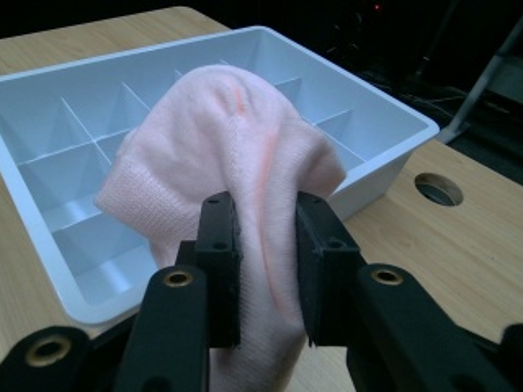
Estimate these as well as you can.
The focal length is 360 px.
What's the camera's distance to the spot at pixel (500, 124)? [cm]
It's 186.7 cm away.
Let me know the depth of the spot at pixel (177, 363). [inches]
Depth: 1.9 in.
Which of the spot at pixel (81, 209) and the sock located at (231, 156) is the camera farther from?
I'd go with the spot at pixel (81, 209).
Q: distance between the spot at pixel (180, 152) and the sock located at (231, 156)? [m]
That's roughly 0.020 m.
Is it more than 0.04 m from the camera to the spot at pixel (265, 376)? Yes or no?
yes
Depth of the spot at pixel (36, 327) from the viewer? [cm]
Roughly 22.0 cm.
